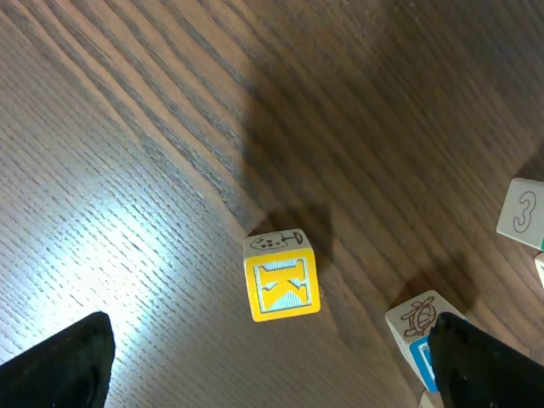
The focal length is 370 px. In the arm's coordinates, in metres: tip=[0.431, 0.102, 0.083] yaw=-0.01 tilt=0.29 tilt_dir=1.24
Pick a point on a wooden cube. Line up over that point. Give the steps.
Wooden cube: at (280, 265)
Going straight down, the gripper lands at: (253, 260)
Gap right in the picture ≈ 0.011 m
Gap up in the picture ≈ -0.002 m
Picture right, in the arm's axes = (cos(yaw), sin(yaw)) = (cos(-0.01), sin(-0.01)) = (1.000, -0.010)
Picture up, in the arm's axes = (-sin(yaw), cos(yaw)) = (0.010, 1.000)
Move = gap right × picture right + gap up × picture up = 0.011 × (1.000, -0.010) + (-0.002) × (0.010, 1.000) = (0.011, -0.002) m
New position = tip + move = (0.431, 0.102) + (0.011, -0.002) = (0.442, 0.100) m
Distance to move = √(0.011² + (-0.002)²) = 0.011 m
Lined up before moving (within 0.02 m)? 0.011 < 0.02, so yes
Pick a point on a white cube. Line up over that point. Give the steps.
White cube: at (410, 317)
Going straight down, the gripper lands at: (253, 260)
Gap right in the picture ≈ 0.079 m
Gap up in the picture ≈ -0.037 m
Picture right, in the arm's axes = (cos(yaw), sin(yaw)) = (cos(-0.01), sin(-0.01)) = (1.000, -0.010)
Picture up, in the arm's axes = (-sin(yaw), cos(yaw)) = (0.010, 1.000)
Move = gap right × picture right + gap up × picture up = 0.079 × (1.000, -0.010) + (-0.037) × (0.010, 1.000) = (0.079, -0.038) m
New position = tip + move = (0.431, 0.102) + (0.079, -0.038) = (0.510, 0.064) m
Distance to move = √(0.079² + (-0.038)²) = 0.088 m
Lined up before moving (within 0.02 m)? 0.088 ≥ 0.02, so no
